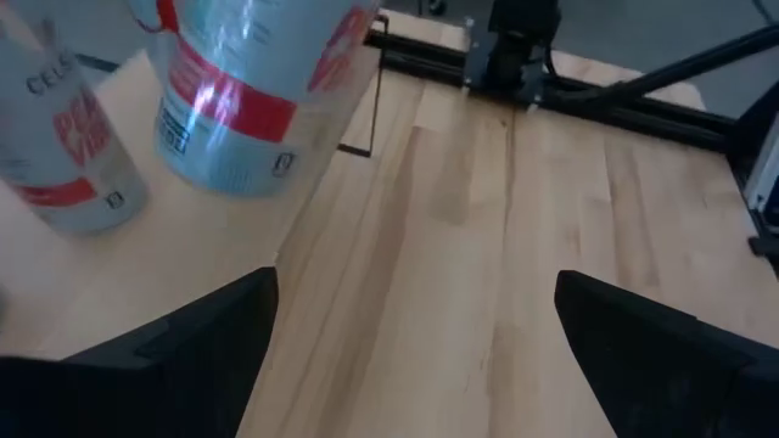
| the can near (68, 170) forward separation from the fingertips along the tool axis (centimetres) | 9.7 |
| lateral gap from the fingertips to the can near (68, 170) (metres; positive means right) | -0.174 |
